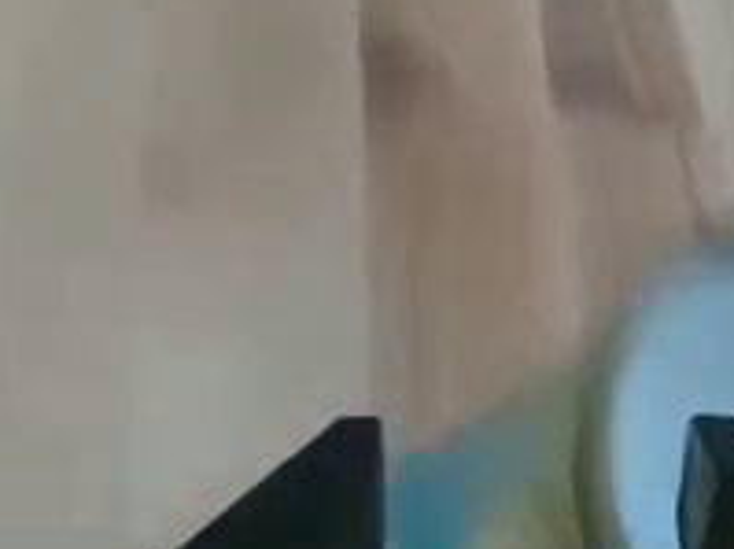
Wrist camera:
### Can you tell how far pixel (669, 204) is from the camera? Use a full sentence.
Pixel (669, 204) sits 254 mm from the camera.

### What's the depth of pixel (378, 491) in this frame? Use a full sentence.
Pixel (378, 491) sits 92 mm from the camera.

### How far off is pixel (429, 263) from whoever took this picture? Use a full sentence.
The depth of pixel (429, 263) is 232 mm.

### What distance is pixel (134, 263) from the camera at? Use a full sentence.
In this image, the depth of pixel (134, 263) is roughly 216 mm.

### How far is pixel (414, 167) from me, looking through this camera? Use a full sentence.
From where the picture was taken, pixel (414, 167) is about 241 mm away.

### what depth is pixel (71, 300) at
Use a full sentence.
In this image, the depth of pixel (71, 300) is roughly 210 mm.

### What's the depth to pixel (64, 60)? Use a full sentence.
Seen from the camera, pixel (64, 60) lies at a depth of 231 mm.

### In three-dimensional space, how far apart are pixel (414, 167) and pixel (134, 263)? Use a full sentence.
In the real scene, pixel (414, 167) and pixel (134, 263) are separated by 60 mm, point to point.

